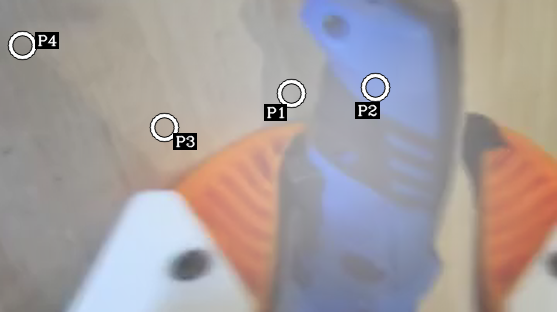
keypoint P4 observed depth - 5.8 inches
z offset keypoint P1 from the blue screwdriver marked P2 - 1.3 inches
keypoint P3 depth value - 7.1 inches
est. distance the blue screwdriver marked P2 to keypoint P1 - 1.7 inches
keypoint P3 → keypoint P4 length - 1.8 inches
